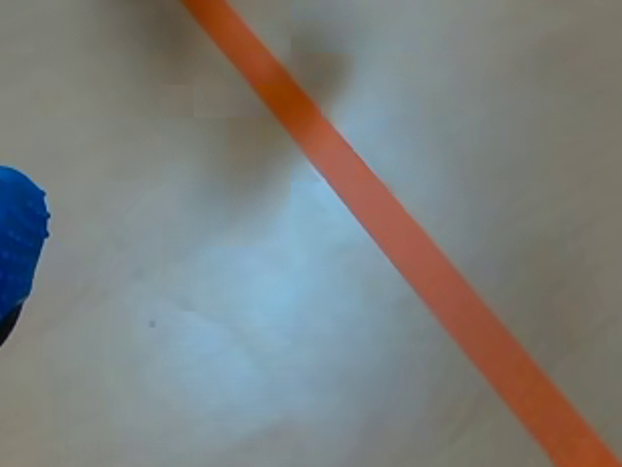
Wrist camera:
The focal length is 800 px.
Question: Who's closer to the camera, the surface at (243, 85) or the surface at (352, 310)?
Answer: The surface at (352, 310).

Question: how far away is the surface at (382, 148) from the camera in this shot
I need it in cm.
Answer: Approximately 33.7 cm.

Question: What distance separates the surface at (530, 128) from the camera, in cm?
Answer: Approximately 35.0 cm.

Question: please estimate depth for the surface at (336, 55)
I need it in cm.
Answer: Approximately 36.1 cm.

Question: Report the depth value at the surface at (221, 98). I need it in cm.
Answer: Approximately 34.3 cm.

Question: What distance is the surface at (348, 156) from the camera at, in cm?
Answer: Approximately 33.3 cm.

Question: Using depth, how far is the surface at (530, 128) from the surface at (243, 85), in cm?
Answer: Approximately 12.8 cm.

